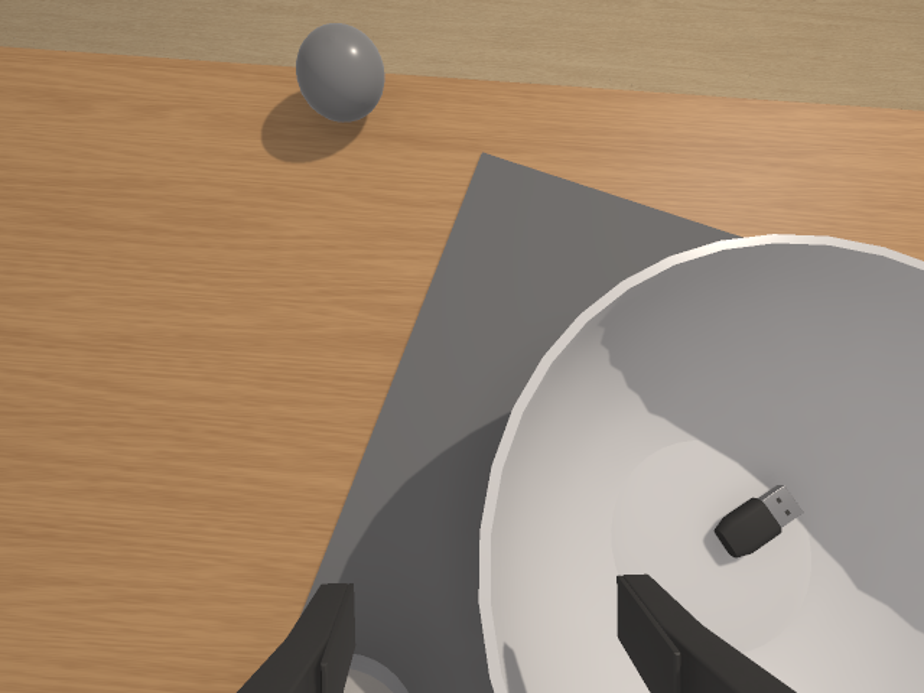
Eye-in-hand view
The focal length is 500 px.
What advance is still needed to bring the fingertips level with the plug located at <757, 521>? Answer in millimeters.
73 mm
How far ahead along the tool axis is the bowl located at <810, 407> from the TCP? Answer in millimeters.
81 mm
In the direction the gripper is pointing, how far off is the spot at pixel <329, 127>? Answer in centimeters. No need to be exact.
13 cm
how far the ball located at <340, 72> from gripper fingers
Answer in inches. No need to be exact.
8 in
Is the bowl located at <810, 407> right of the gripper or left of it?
right
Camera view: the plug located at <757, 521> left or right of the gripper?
right
